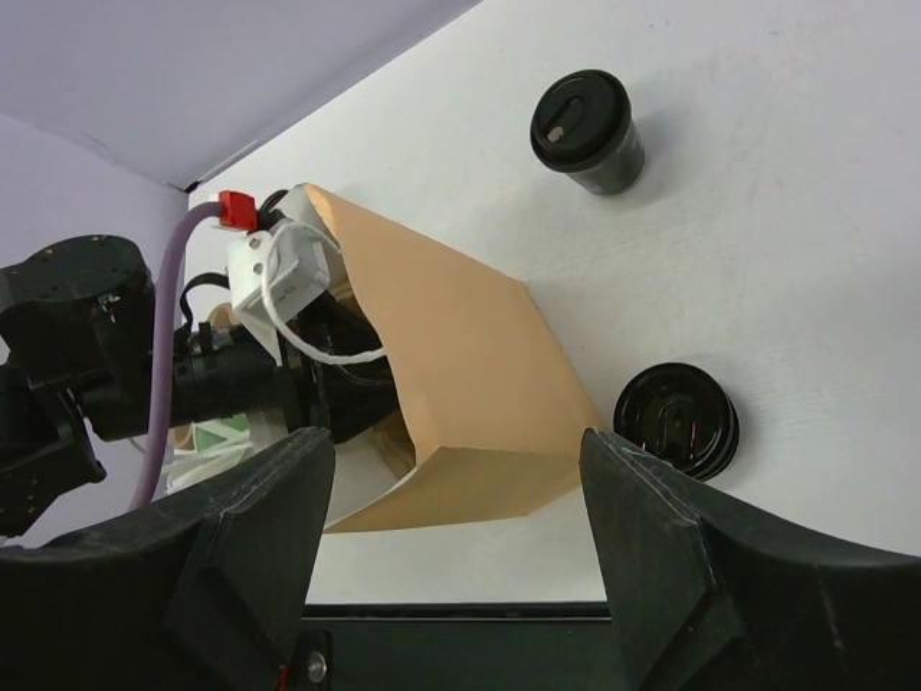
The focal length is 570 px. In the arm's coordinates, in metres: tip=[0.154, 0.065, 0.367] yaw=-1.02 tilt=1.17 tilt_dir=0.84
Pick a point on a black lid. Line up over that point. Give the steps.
Black lid: at (672, 411)
Going straight down, the gripper lands at: (703, 446)
Error right in the image: about -0.020 m
Error up in the image: about 0.027 m
Image right, in the arm's axes = (cos(yaw), sin(yaw)) = (cos(-1.02), sin(-1.02)) = (0.523, -0.852)
Image up, in the arm's axes = (-sin(yaw), cos(yaw)) = (0.852, 0.523)
Move = error right * image right + error up * image up = -0.020 * (0.523, -0.852) + 0.027 * (0.852, 0.523) = (0.013, 0.031) m
Target = tip + move = (0.154, 0.065) + (0.013, 0.031) = (0.167, 0.096) m
Length of the move = sqrt(0.013^2 + 0.031^2) = 0.034 m
Lined up already (within 0.02 m)? 0.034 >= 0.02, so no
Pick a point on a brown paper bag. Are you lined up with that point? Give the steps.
Brown paper bag: at (497, 409)
Going straight down, the gripper lands at: (703, 446)
Error right in the image: about -0.092 m
Error up in the image: about 0.021 m
Image right, in the arm's axes = (cos(yaw), sin(yaw)) = (cos(-1.02), sin(-1.02)) = (0.523, -0.852)
Image up, in the arm's axes = (-sin(yaw), cos(yaw)) = (0.852, 0.523)
Move = error right * image right + error up * image up = -0.092 * (0.523, -0.852) + 0.021 * (0.852, 0.523) = (-0.030, 0.089) m
Target = tip + move = (0.154, 0.065) + (-0.030, 0.089) = (0.124, 0.154) m
Length of the move = sqrt((-0.030)^2 + 0.089^2) = 0.094 m
Lined up (within 0.02 m)? 0.094 >= 0.02, so no
